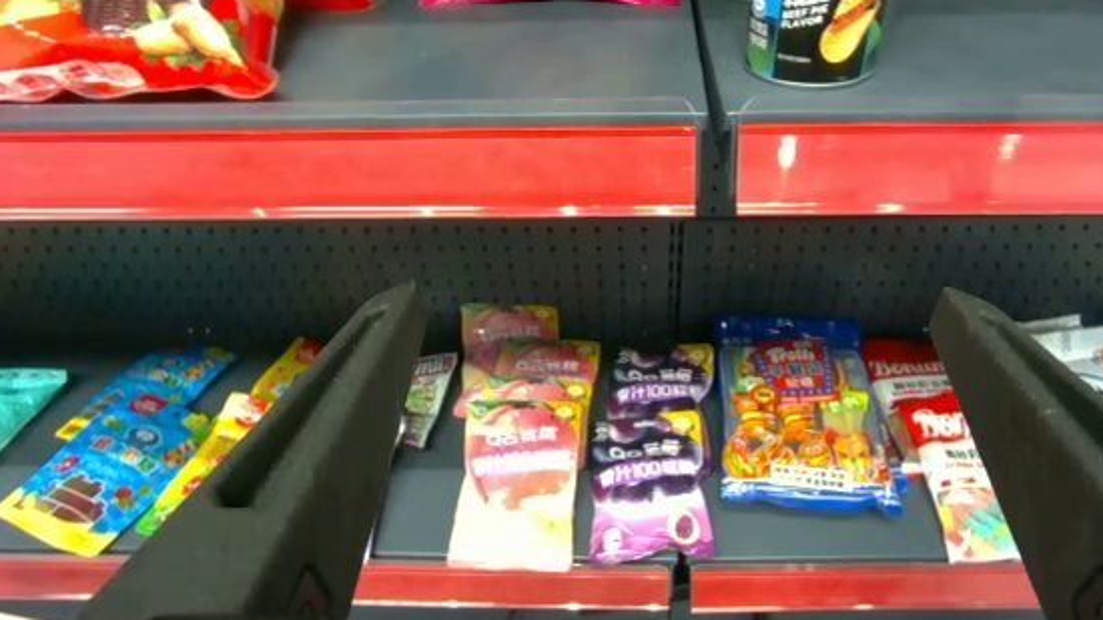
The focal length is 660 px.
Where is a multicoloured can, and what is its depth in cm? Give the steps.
Location: (819, 5)
Opposite edges: (749, 26), (881, 26)
Size in the image = 881 - 749 = 132 px
Real size ≈ 6.2 cm
Distance from the camera = focal length * real size / size in the image = 660 * 6.2 / 132 = 31.0 cm
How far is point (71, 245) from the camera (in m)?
0.694
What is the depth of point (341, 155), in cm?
29.7
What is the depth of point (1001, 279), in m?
0.732
